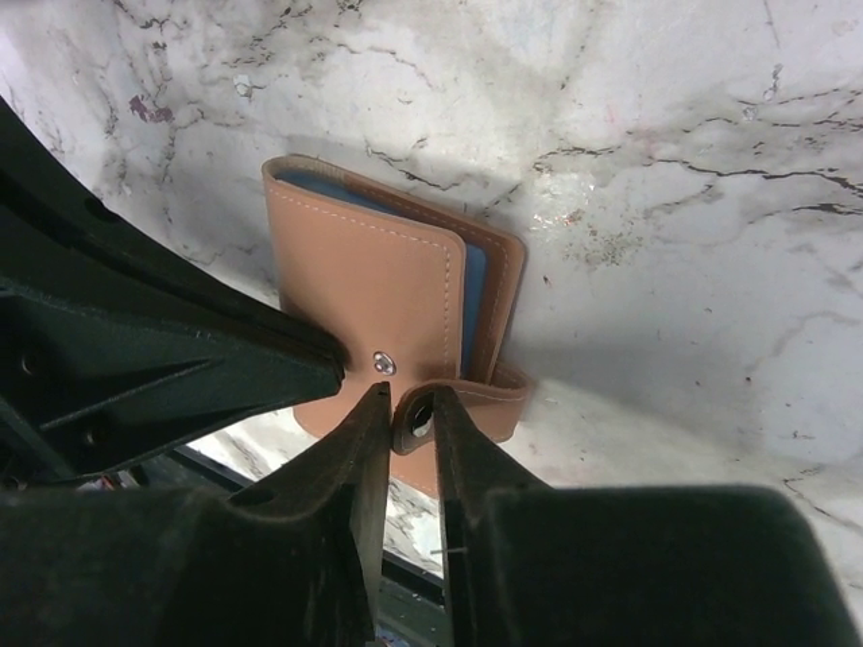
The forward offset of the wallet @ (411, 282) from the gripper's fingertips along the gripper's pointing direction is 0.6 in.
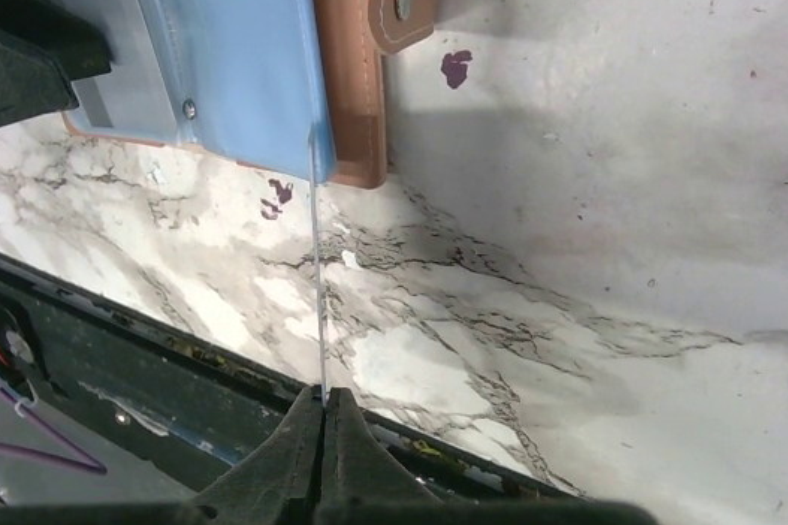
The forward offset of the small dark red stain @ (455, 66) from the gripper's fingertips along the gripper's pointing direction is 2.4 in.
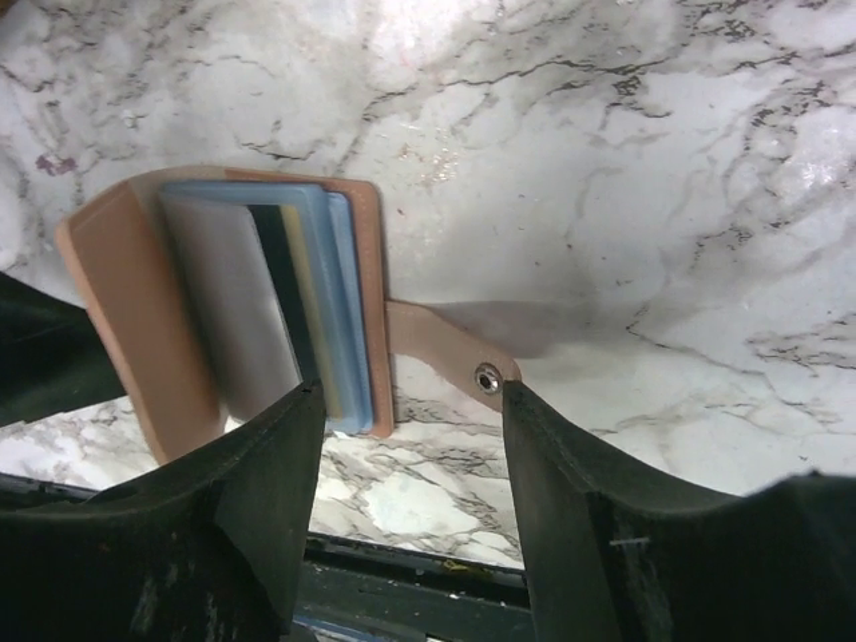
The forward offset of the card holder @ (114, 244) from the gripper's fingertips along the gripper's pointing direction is 1.5 in.
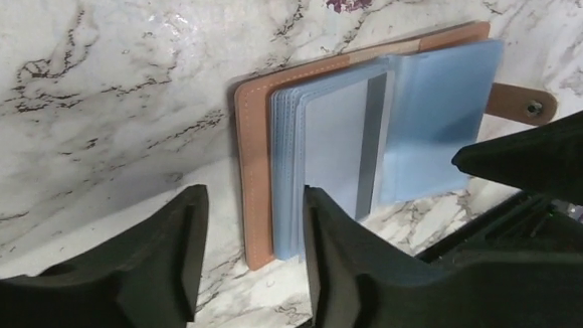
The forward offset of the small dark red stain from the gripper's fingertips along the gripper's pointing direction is 2.7 in.
